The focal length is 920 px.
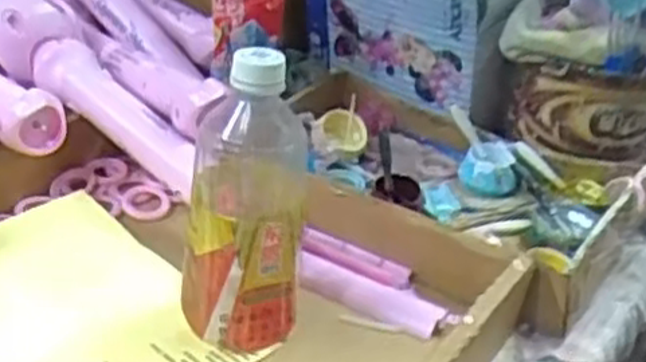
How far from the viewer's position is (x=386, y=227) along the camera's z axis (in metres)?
0.640

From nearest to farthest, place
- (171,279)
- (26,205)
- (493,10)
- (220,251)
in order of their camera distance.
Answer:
1. (220,251)
2. (171,279)
3. (26,205)
4. (493,10)

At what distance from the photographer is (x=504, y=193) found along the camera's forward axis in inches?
30.71

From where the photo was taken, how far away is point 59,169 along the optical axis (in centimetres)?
71.0

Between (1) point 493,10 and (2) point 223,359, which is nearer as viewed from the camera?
(2) point 223,359

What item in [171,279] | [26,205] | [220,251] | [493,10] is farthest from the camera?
[493,10]

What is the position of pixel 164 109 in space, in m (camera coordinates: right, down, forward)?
(-0.121, -0.055, 0.692)

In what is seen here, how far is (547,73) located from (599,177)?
0.097 meters

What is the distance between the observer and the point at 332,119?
0.812 meters

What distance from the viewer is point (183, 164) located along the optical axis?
685 millimetres

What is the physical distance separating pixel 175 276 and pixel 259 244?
0.115 meters

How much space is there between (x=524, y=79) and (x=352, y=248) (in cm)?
24.9

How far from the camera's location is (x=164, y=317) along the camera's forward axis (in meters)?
0.586

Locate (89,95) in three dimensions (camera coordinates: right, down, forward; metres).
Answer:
(-0.183, -0.067, 0.708)

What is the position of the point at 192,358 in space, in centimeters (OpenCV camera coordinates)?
(-7.9, 10.7, 55.5)

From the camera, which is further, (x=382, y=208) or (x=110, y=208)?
(x=110, y=208)

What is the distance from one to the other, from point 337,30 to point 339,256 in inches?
11.05

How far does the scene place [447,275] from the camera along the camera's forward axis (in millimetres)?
659

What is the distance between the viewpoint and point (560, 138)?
0.787 metres

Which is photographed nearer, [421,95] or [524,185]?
[524,185]

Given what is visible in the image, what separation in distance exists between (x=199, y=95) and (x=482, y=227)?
0.242m

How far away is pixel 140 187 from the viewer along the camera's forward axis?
2.392ft

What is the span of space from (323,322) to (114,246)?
0.157 metres
